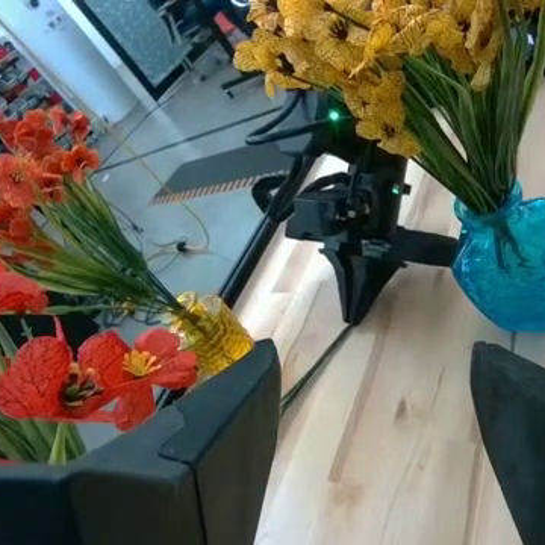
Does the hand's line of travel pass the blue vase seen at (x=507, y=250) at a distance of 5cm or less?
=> no
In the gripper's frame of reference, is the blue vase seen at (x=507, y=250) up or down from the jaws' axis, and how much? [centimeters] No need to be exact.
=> 4cm down
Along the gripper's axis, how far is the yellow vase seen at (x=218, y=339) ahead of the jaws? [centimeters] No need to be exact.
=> 36cm
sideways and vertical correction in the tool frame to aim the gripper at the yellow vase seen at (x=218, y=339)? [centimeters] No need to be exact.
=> 13cm left, 18cm down
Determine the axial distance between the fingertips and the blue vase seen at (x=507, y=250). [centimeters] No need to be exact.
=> 23cm
